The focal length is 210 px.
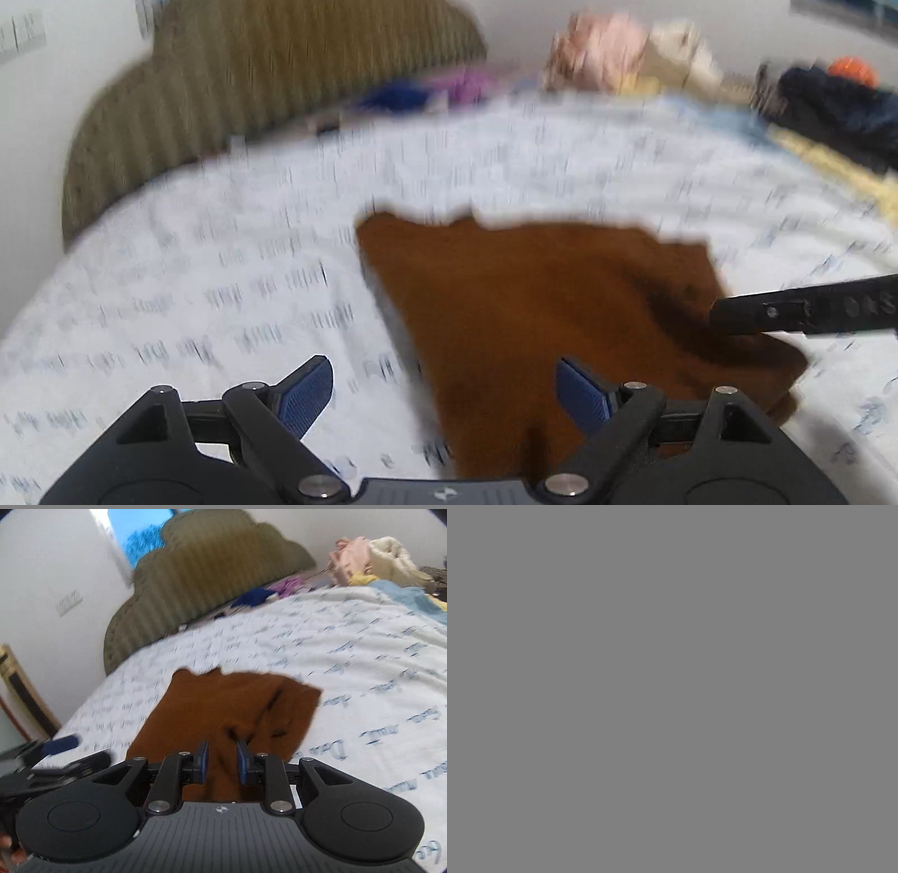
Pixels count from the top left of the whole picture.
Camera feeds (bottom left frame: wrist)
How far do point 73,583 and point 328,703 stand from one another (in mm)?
1353

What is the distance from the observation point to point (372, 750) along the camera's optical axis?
0.15 metres

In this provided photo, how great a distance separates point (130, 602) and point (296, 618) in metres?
0.97

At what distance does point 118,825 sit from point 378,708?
24.5 cm

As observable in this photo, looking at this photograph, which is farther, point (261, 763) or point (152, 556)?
point (152, 556)

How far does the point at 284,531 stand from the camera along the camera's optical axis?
4.670ft

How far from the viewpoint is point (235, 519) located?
1164 millimetres

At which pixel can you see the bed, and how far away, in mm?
[349, 665], 252 mm

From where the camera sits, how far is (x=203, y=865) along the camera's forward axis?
0.113ft

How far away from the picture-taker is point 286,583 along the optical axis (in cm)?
95.2

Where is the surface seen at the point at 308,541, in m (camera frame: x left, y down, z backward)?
(-0.896, -1.574, -1.552)

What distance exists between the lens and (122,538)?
0.94 metres

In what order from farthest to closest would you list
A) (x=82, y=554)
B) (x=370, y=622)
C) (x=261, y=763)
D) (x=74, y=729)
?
(x=82, y=554) → (x=74, y=729) → (x=370, y=622) → (x=261, y=763)

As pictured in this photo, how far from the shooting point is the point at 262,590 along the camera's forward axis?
1.01 m

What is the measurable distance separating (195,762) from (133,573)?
4.368 feet

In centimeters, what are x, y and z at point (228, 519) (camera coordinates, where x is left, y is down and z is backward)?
(-5.8, -131.7, -114.0)

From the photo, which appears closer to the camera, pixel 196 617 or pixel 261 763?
pixel 261 763

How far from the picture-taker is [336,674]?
0.841 feet
